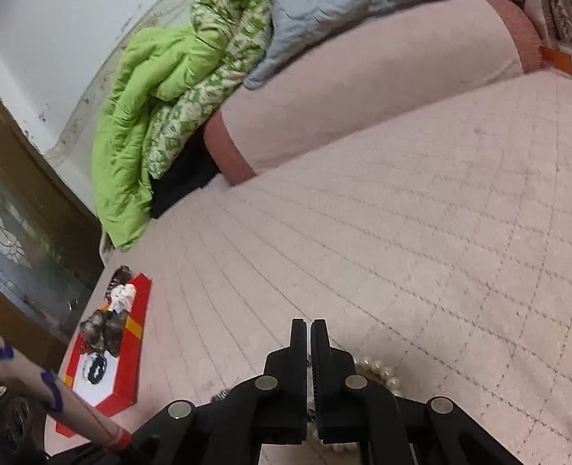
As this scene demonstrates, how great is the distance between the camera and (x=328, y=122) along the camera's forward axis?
0.50 meters

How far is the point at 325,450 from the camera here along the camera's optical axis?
13.9cm

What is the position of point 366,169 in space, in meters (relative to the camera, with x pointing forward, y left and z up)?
(0.355, -0.106, 0.085)

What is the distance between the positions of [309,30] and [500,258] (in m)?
0.49

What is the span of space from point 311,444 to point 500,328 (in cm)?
15.1

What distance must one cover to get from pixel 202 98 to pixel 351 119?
32.4 centimetres

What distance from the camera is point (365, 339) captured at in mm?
192

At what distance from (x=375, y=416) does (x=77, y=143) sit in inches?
55.55

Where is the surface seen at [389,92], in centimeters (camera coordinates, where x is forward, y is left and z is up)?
(43.7, -18.3, 26.1)

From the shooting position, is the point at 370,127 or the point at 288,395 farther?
the point at 370,127

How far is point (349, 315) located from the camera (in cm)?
21.6

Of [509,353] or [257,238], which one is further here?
[257,238]

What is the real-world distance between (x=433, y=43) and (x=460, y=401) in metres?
0.54

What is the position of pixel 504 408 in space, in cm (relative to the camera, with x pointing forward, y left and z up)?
(9.7, -12.6, -9.9)

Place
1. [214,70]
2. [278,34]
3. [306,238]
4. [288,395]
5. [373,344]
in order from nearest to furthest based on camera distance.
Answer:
1. [288,395]
2. [373,344]
3. [306,238]
4. [278,34]
5. [214,70]

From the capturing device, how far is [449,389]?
12.9 cm

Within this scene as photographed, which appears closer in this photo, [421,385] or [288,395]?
[288,395]

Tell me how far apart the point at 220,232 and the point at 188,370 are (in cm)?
24.9

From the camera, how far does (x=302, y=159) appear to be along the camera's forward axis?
0.51 m

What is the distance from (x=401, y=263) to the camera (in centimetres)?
22.2

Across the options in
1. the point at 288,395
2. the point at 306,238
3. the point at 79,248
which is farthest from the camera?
the point at 79,248

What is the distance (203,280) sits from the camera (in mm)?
382

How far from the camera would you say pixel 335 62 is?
0.44m
